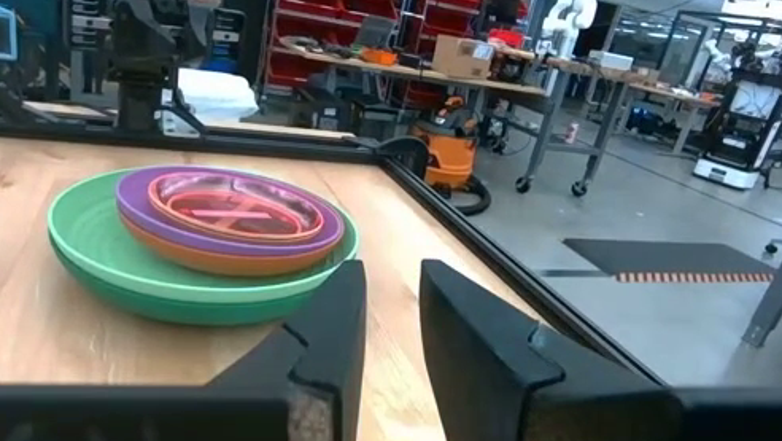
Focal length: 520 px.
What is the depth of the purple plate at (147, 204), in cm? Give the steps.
True span: about 18.7 cm
Opposite edges: (117, 198), (342, 226)
Apparent span = sqrt((342 - 117)^2 + (226 - 198)^2) = 227 px
Distance = focal length * true span / apparent span = 520 * 18.7 / 227 = 42.8 cm
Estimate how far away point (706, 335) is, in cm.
231.1
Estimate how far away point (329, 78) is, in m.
3.44
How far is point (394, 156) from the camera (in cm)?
82.9
